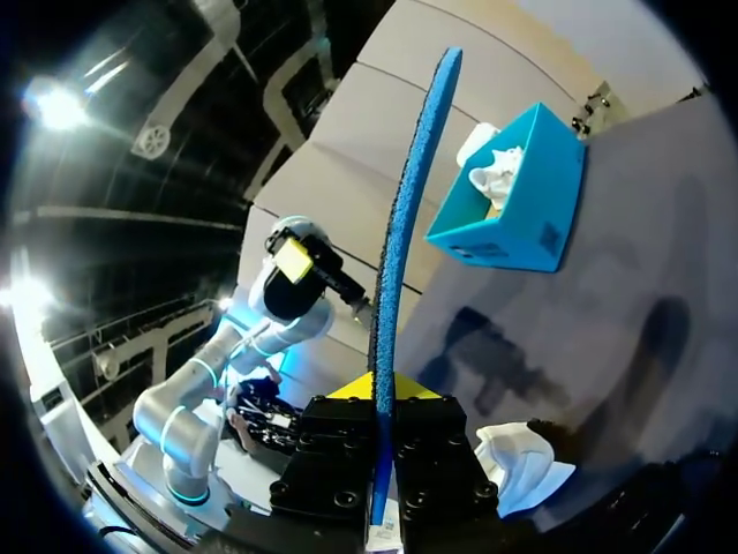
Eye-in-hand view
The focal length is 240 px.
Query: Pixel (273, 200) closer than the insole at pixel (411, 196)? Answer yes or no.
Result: no
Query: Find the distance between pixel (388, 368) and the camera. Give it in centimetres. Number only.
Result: 8.6
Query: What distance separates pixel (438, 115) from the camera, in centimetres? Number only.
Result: 6.5
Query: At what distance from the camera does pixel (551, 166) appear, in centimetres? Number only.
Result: 30.2
